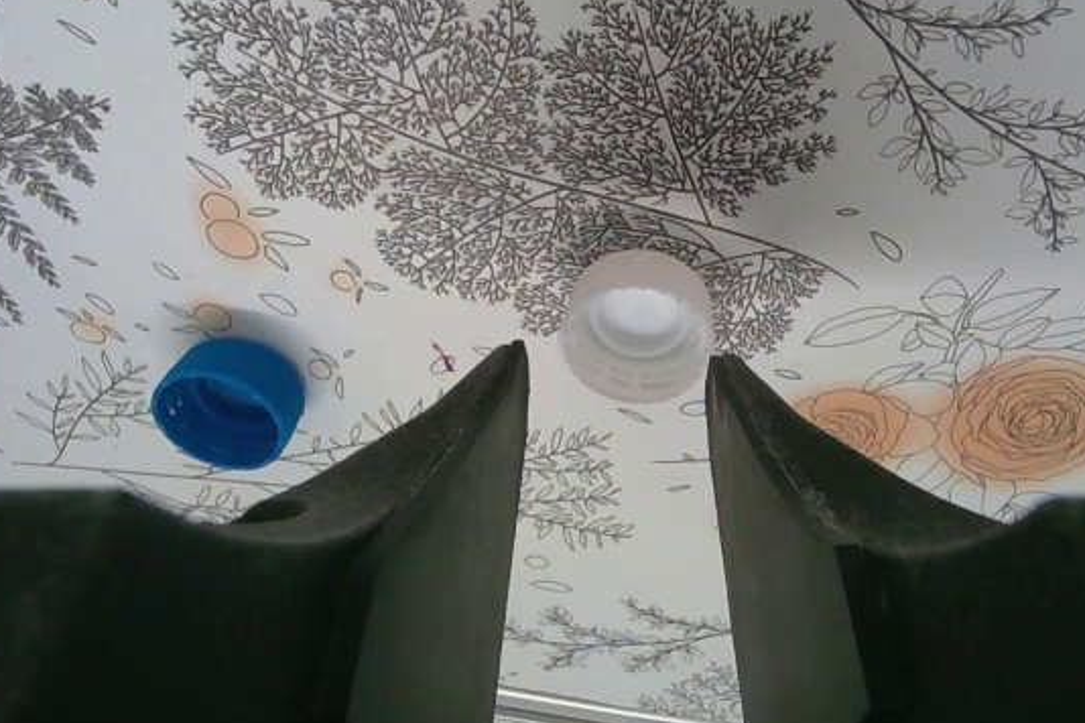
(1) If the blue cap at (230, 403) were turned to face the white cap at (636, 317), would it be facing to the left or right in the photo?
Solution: Right
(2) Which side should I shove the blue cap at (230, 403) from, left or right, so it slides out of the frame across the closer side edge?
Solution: Right
